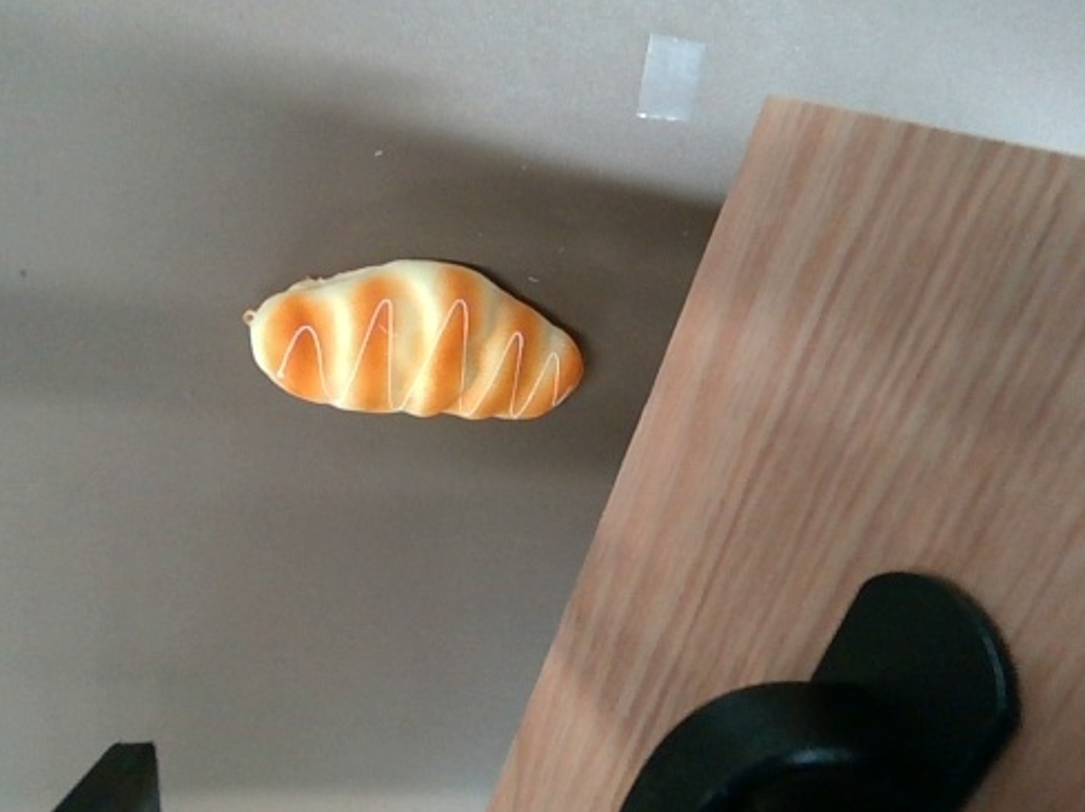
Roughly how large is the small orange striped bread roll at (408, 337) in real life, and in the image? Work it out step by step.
Physical size ≈ 12.9 cm
Endpoints: (251, 330), (574, 345)
Apparent size = √((574 − 251)² + (345 − 330)²) = 323 px
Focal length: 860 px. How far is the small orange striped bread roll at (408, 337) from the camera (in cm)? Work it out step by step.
Distance = focal length × physical size ÷ apparent size = 860 × 12.9 ÷ 323 = 34.3 cm
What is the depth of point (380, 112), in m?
0.318
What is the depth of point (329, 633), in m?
0.416
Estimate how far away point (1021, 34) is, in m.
0.365
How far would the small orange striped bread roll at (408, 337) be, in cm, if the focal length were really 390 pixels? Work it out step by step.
Distance = focal length × physical size ÷ apparent size = 390 × 12.9 ÷ 323 = 15.6 cm
